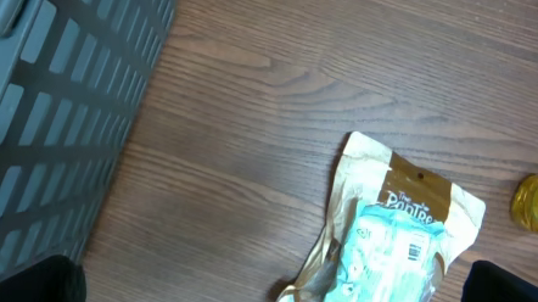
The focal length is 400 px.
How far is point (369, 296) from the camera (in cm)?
33.9
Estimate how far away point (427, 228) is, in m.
0.35
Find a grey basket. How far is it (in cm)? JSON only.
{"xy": [26, 10], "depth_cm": 13.9}
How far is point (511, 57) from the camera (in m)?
0.40
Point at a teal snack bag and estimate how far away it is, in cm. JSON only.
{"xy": [404, 217], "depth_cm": 34.9}
